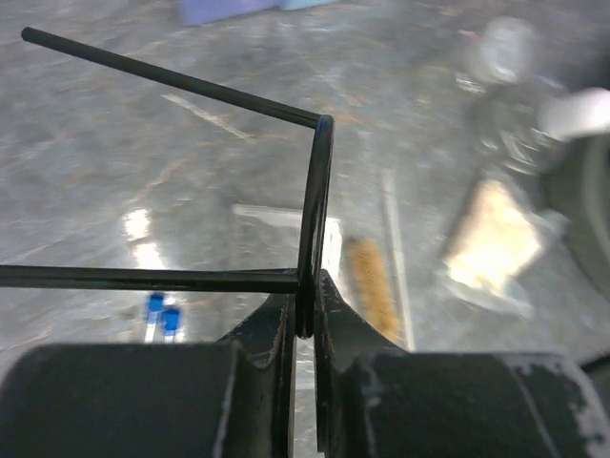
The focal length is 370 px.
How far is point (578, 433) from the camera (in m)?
0.030
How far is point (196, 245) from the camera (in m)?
0.280
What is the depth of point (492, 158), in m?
0.343
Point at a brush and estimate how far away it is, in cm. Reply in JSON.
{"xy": [367, 261], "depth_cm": 30.4}
